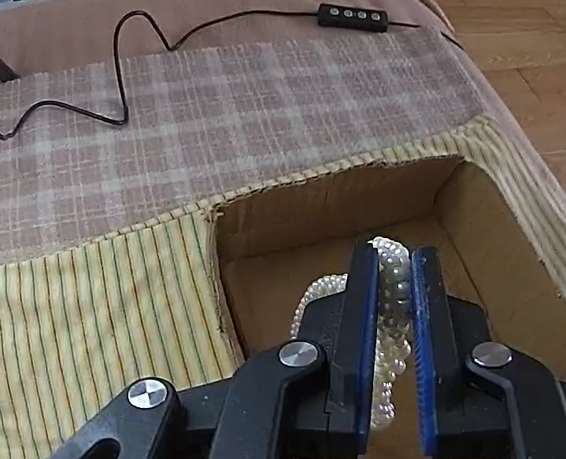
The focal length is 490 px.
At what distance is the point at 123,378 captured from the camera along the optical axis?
9.84 inches

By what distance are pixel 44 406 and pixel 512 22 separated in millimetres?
1206

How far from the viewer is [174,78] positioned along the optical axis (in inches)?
13.99

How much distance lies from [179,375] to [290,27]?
0.302 metres

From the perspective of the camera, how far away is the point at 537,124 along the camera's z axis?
850 millimetres

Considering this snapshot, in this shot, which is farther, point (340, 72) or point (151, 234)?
point (340, 72)

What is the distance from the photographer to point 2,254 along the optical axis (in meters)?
0.270

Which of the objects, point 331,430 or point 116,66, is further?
point 116,66

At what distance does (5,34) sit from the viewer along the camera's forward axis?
1.155 feet

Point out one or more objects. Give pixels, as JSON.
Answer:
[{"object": "long white pearl necklace", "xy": [390, 310]}]

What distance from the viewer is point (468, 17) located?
0.995m

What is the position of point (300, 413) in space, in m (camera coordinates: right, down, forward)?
(0.002, 0.030, 0.076)

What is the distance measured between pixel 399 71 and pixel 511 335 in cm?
24.2

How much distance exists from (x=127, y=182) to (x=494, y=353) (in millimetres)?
276

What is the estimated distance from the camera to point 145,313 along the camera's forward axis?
0.270 m

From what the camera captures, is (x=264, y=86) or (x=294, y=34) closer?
(x=264, y=86)

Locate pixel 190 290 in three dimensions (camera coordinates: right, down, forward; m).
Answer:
(-0.055, 0.036, 0.281)

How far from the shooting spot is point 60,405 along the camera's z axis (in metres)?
0.236
